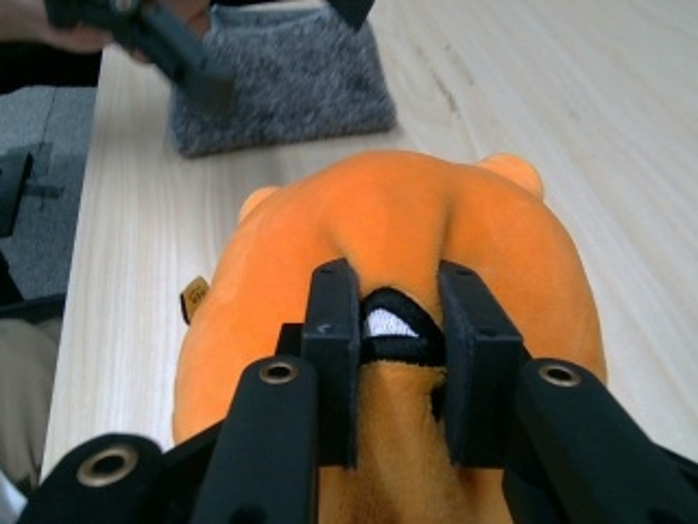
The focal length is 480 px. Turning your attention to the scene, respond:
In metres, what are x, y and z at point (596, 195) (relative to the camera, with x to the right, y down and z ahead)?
(0.154, -0.041, 0.295)

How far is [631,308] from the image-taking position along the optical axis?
0.810 ft

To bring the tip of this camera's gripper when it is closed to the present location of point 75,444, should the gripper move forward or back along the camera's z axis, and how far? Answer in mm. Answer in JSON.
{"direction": "forward", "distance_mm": 98}

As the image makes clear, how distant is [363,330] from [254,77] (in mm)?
304

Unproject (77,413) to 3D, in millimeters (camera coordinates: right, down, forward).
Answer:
(-127, 71, 218)

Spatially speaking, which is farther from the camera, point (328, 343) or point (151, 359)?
point (151, 359)

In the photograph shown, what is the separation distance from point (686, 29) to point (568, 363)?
1.572ft

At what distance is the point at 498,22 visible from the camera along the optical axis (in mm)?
419

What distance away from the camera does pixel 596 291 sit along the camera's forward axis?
0.25m

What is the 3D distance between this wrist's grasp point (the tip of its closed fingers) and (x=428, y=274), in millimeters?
22

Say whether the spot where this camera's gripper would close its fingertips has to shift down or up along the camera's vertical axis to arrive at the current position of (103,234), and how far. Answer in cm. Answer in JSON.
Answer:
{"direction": "up", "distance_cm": 2.3}

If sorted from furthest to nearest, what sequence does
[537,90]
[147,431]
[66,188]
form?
[66,188], [537,90], [147,431]

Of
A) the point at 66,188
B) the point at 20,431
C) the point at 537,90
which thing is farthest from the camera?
the point at 66,188

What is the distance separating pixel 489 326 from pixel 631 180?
0.935ft

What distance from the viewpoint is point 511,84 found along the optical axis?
365 millimetres

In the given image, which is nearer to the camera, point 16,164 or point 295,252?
point 295,252

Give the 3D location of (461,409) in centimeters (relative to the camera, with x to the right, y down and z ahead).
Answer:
(1.7, 2.3, 7.4)

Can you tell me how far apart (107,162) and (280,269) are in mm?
271

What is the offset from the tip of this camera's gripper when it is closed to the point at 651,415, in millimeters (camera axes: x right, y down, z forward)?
(129, 63, 102)

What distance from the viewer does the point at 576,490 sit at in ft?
0.16

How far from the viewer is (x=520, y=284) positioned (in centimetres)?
10.0

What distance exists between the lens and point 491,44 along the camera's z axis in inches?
15.71

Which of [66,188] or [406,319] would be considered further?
[66,188]

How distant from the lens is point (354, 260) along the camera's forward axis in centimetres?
9.5

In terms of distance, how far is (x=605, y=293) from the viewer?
25.3 centimetres

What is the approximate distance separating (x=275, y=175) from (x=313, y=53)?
11.4 cm

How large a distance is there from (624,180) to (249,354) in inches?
11.57
